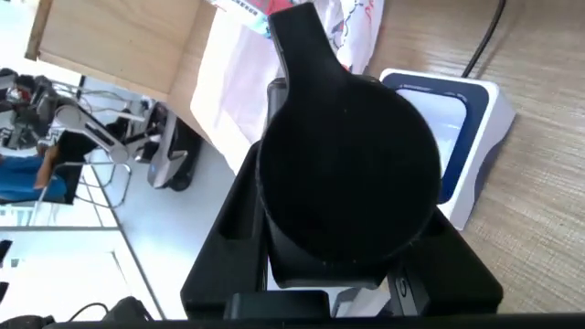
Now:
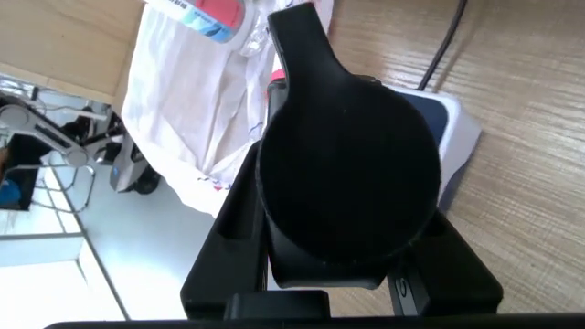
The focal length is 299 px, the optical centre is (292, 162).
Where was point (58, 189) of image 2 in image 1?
[97, 186]
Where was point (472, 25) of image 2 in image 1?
[508, 25]
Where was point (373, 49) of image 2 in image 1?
[417, 48]
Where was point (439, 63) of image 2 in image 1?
[479, 58]
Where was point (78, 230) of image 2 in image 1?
[114, 225]
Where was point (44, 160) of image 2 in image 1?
[87, 158]
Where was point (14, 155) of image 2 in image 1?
[62, 153]
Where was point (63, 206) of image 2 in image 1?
[101, 202]
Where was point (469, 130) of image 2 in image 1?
[505, 112]
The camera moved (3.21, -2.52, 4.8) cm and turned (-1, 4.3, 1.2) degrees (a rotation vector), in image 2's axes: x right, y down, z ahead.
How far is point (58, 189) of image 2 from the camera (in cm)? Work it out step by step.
In image 1: (97, 186)
Lens distortion: small
Corrected for the turn = (97, 186) rotated by (1, -4.3, -1.2) degrees = (64, 186)
Disparity in x = 64 − 58 = 6 px, too small to triangulate
Depth ≈ 286.9 cm
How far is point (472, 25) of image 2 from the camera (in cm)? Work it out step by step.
In image 1: (508, 25)
Lens distortion: small
Corrected for the turn = (508, 25) rotated by (1, -4.3, -1.2) degrees = (474, 21)
Disparity in y = 21 − 25 = -4 px, too small to triangulate
Depth ≈ 21.7 cm
